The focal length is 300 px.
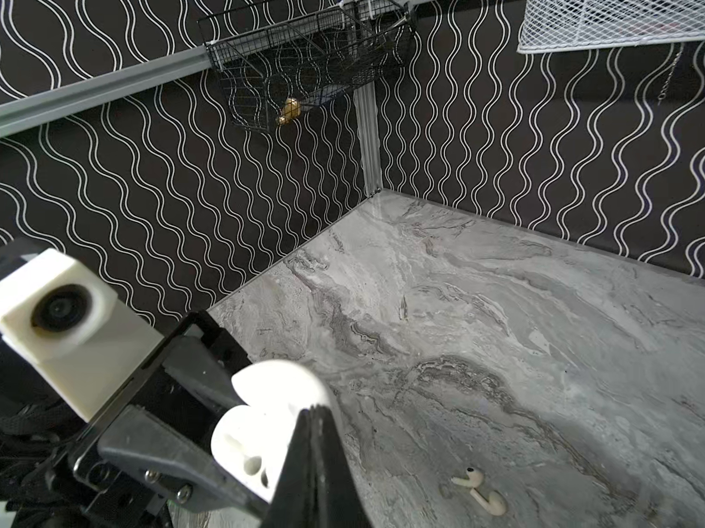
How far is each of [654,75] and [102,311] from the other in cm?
66.1

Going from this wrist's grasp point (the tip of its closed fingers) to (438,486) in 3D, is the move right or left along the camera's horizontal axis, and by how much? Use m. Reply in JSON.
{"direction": "right", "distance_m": 0.102}

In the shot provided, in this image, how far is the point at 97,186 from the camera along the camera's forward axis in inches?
16.39

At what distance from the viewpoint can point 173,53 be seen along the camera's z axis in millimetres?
432

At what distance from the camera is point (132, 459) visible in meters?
0.12

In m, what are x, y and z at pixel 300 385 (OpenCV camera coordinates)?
(-0.020, 0.042, 0.108)

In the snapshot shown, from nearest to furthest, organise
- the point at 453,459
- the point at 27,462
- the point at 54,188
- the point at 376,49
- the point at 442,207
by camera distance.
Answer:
1. the point at 27,462
2. the point at 453,459
3. the point at 54,188
4. the point at 376,49
5. the point at 442,207

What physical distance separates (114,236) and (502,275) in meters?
0.67

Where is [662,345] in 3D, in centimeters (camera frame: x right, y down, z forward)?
(38.3, 9.5, 42.9)

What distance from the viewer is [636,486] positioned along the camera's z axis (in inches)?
12.89

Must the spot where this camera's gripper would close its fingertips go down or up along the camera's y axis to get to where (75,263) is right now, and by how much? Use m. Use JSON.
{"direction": "up", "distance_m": 0.048}

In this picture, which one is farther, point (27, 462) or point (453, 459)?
point (453, 459)

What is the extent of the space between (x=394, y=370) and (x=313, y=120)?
536 millimetres

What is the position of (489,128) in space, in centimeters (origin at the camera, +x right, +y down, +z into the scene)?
(26.5, -25.3, 61.9)

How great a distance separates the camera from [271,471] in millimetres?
97

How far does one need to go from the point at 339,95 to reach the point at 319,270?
332mm

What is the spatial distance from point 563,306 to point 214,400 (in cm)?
51.6

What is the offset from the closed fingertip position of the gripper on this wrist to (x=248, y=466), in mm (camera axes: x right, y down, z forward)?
(-24, 20, 8)

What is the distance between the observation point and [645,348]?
428 millimetres

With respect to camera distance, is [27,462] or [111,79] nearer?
[27,462]

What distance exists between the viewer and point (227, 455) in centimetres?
10.3

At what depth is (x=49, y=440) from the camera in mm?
185

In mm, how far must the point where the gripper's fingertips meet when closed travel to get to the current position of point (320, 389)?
14

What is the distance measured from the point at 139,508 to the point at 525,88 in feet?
2.30

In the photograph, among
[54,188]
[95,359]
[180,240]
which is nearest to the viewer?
[95,359]

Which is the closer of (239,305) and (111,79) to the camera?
(111,79)

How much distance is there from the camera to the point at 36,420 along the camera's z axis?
174 mm
